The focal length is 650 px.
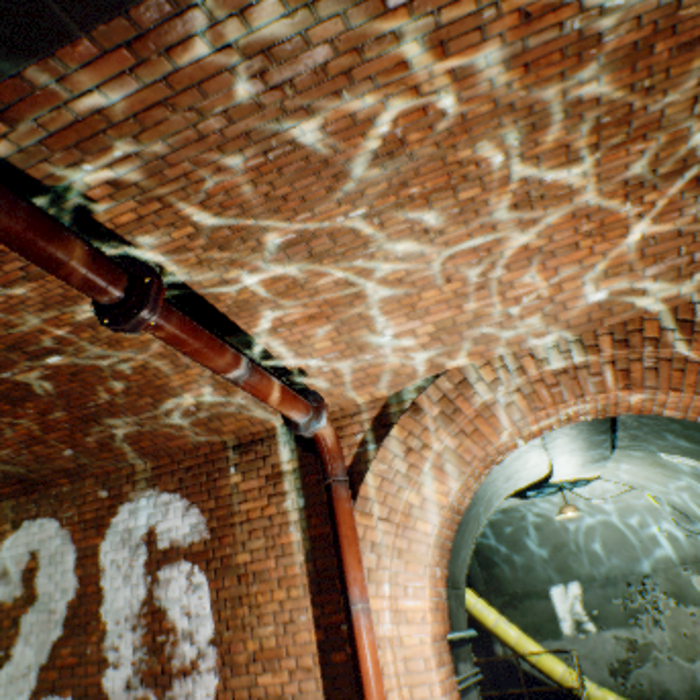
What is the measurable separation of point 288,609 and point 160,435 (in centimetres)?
200

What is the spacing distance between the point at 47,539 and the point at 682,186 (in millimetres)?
6485

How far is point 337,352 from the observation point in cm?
533

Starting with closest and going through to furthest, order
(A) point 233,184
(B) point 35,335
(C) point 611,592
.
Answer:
(A) point 233,184 < (B) point 35,335 < (C) point 611,592

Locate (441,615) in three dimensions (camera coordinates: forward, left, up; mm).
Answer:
(5627, -741, -2247)

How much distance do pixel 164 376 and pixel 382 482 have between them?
6.69 ft

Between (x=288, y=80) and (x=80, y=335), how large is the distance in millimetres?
2743

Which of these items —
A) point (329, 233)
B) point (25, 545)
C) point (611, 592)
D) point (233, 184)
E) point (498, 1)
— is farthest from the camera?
point (611, 592)

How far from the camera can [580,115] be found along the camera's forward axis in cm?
351

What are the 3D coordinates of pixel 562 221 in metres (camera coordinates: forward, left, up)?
(4.37, -1.32, 0.82)

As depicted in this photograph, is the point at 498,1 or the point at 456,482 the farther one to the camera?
the point at 456,482

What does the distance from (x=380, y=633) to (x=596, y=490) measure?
8456 mm

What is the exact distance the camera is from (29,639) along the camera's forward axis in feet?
20.6

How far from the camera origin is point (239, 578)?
5.78 meters

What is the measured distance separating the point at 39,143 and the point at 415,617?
172 inches

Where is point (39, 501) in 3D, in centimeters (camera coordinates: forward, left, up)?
(682, 344, -166)

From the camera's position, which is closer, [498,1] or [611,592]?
[498,1]

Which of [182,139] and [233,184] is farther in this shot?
[233,184]

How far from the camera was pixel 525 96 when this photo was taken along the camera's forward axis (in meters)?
3.28

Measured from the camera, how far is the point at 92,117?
8.43 feet

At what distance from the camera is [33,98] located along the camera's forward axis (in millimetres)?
2363

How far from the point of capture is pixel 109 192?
10.3ft

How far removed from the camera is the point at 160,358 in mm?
5093
